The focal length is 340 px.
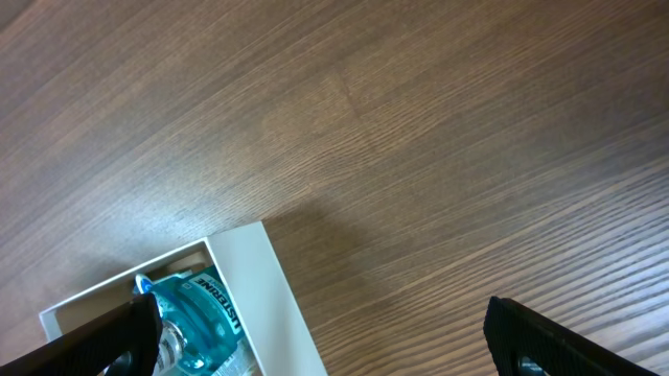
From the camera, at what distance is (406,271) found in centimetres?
32.8

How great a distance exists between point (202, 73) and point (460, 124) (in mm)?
276

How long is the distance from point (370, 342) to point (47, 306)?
1.335 ft

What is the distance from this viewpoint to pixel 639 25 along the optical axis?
28.2 centimetres

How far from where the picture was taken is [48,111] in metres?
0.417

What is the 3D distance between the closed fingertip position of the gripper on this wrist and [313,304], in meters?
0.269

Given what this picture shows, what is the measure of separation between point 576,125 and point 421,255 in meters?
0.177

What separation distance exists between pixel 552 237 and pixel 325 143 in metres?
0.225

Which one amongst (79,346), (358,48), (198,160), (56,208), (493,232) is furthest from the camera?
(56,208)

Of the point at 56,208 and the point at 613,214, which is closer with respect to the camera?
the point at 613,214

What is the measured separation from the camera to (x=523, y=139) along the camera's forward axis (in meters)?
0.303

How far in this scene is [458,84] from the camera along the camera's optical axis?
0.314 metres

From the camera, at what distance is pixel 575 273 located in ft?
0.973

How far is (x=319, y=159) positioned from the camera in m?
0.344

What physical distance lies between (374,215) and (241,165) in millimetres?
150

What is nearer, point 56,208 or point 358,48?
point 358,48

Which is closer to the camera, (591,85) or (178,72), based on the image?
(591,85)

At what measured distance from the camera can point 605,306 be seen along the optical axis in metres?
0.292

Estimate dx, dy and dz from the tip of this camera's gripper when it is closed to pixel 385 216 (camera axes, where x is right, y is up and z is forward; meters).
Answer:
(0.053, 0.006, 0.236)

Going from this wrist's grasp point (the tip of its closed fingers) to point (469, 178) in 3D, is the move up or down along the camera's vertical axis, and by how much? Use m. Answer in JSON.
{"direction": "up", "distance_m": 0.043}

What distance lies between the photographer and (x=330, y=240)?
1.127ft

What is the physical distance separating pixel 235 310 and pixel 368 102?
8.68 inches

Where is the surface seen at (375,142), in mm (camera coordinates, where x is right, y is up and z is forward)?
(43, 43, 332)

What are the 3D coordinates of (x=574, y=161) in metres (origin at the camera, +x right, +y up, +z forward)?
(0.213, 0.022, 0.294)

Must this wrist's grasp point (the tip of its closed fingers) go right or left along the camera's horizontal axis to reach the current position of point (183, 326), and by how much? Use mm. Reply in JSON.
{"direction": "left", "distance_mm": 100}

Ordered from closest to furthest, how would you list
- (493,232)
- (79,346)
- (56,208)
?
(79,346)
(493,232)
(56,208)

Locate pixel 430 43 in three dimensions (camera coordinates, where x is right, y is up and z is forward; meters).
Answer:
(0.093, 0.135, 0.318)
